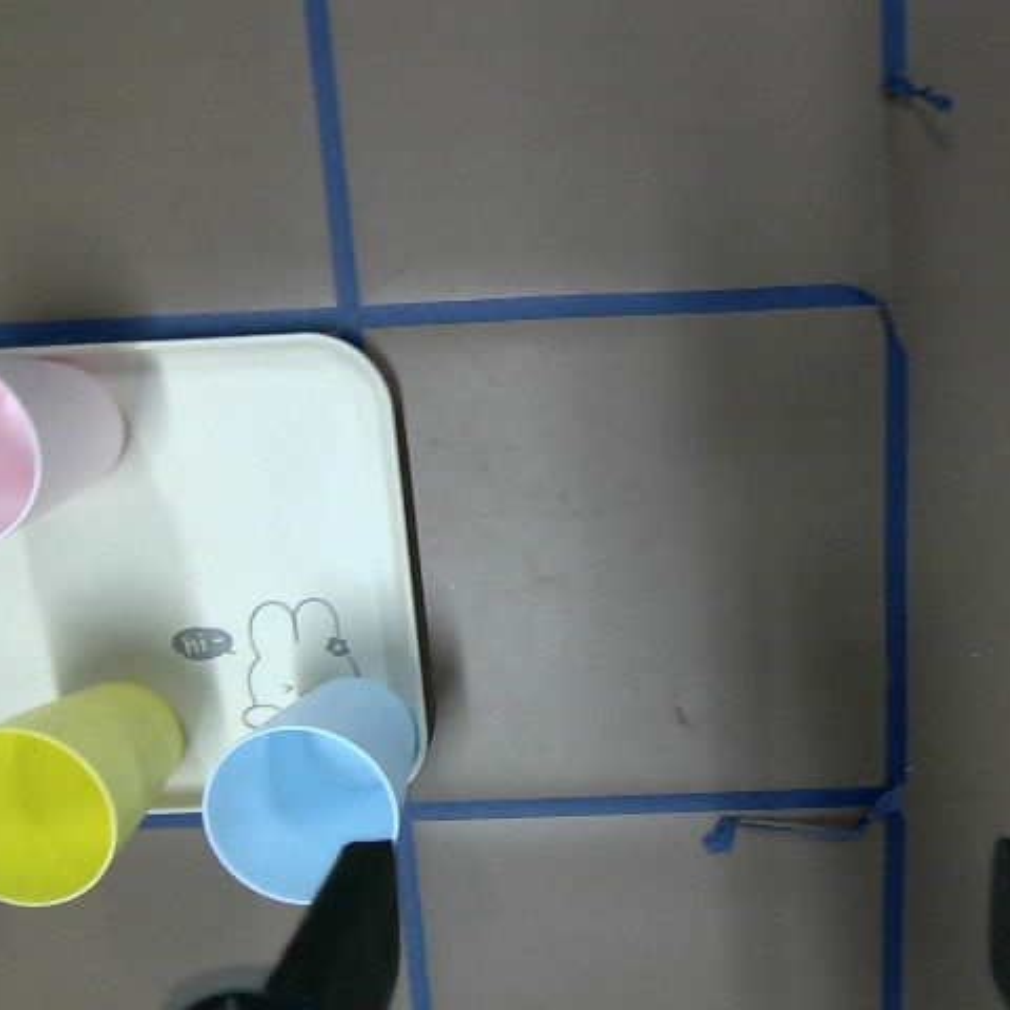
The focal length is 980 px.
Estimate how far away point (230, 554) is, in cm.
45.1
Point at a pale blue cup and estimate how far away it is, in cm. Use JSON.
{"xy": [312, 783], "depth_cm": 45.6}
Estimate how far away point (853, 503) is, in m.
0.446
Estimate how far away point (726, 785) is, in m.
0.473
